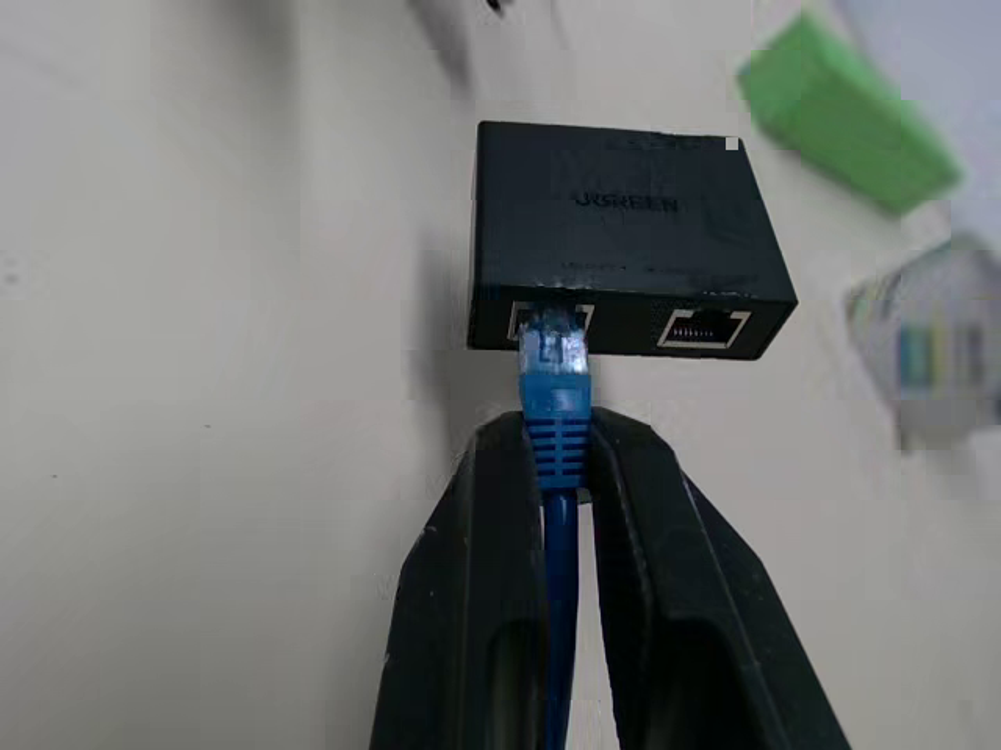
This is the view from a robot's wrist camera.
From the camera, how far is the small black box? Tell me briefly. In this image, the depth of the small black box is roughly 108 millimeters.
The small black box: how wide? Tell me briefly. In reality, the small black box is 54 millimeters wide.
